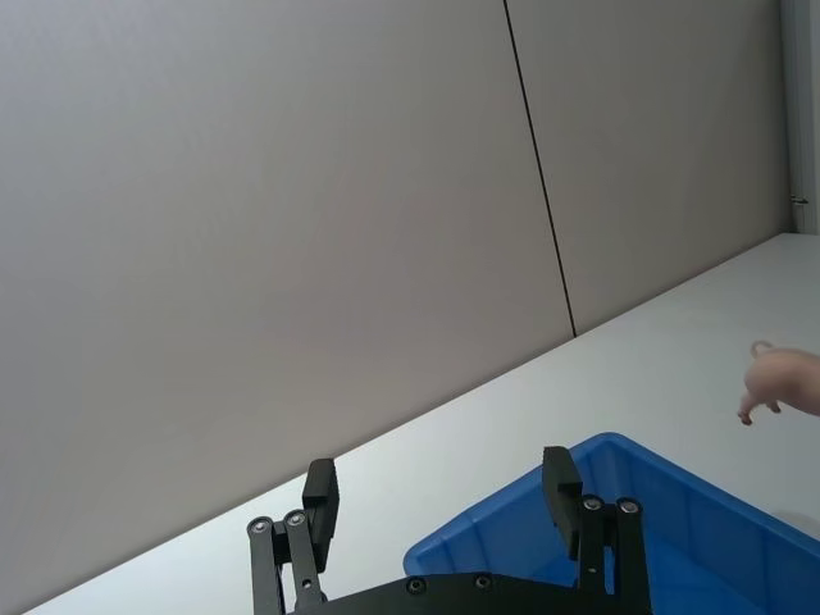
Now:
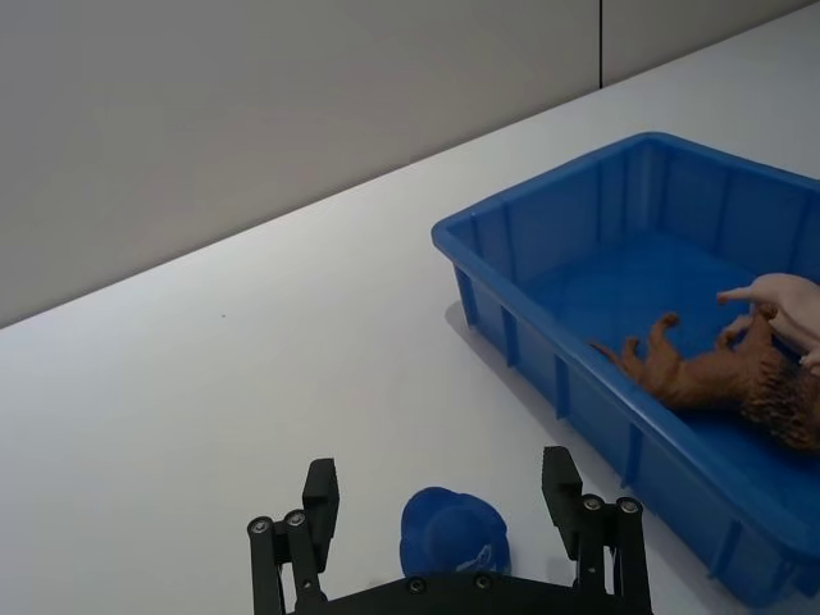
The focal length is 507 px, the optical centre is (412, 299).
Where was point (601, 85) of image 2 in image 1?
[575, 333]
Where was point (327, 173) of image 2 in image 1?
[320, 440]
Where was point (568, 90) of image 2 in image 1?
[545, 340]
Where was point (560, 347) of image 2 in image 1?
out of view
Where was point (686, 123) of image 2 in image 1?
[656, 381]
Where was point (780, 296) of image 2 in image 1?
out of view
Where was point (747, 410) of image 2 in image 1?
out of view
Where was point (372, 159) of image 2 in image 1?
[364, 422]
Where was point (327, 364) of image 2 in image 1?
out of view
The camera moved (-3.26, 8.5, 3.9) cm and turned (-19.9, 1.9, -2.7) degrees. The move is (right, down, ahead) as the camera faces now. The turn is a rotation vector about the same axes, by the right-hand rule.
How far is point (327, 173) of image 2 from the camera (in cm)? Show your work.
Match in image 1: (320, 440)
Lens distortion: small
Without the rotation = (320, 440) rotated by (19.9, -1.9, 2.7) degrees = (303, 256)
Parallax in y = 256 - 173 = 83 px
Pixels from centre = 256 - 299 = -43 px
Depth = (focal length * move down - pixels from centre * move ahead) / parallax = (507 * 8.5 - (-43) * 3.9) / 83 = (4309.5 - (-167.7)) / 83 = 4477.2 / 83 = 53.9 cm
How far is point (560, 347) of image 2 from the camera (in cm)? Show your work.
Match in image 1: out of view, so can't triangulate
Estimated depth: about 20.5 cm
